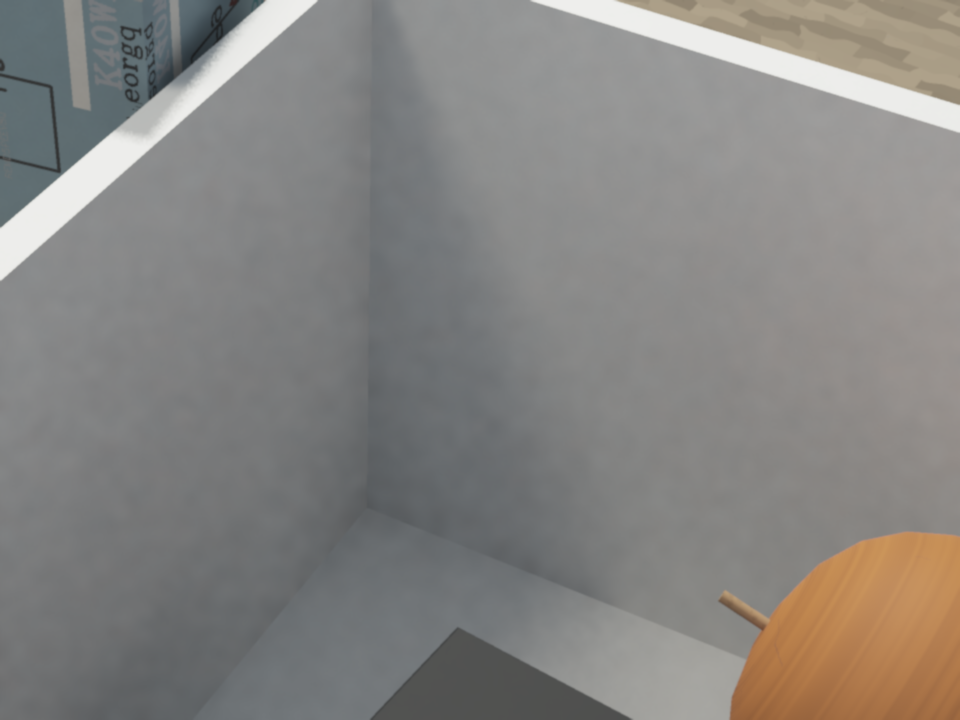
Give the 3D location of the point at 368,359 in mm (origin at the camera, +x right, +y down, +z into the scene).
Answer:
(-28, 0, 568)

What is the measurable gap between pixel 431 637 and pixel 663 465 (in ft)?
0.248

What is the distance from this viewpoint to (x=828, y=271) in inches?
19.06

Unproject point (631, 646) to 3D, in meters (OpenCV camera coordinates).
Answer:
(0.038, 0.071, 0.567)

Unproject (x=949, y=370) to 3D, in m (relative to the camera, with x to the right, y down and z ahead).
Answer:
(0.100, 0.002, 0.484)

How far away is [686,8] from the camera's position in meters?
2.138

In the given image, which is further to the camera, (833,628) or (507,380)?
(507,380)

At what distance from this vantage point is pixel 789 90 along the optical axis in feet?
1.517

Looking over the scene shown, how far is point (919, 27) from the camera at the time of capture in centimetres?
212.9

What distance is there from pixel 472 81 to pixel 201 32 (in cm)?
6.4

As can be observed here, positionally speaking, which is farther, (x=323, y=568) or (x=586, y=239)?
(x=323, y=568)

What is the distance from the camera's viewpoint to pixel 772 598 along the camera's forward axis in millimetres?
549

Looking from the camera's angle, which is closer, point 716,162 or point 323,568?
point 716,162

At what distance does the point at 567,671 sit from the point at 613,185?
0.427ft

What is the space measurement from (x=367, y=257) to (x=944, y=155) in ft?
0.497

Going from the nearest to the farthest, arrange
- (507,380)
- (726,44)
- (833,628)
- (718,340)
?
(833,628) < (726,44) < (718,340) < (507,380)

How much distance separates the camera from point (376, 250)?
0.544 meters

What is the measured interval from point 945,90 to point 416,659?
1.582 metres

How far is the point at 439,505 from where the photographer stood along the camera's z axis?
58.7 centimetres

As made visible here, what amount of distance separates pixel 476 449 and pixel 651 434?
0.052m

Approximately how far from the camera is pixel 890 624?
403 millimetres

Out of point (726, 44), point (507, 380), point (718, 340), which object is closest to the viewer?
point (726, 44)

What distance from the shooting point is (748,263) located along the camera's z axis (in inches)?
19.41
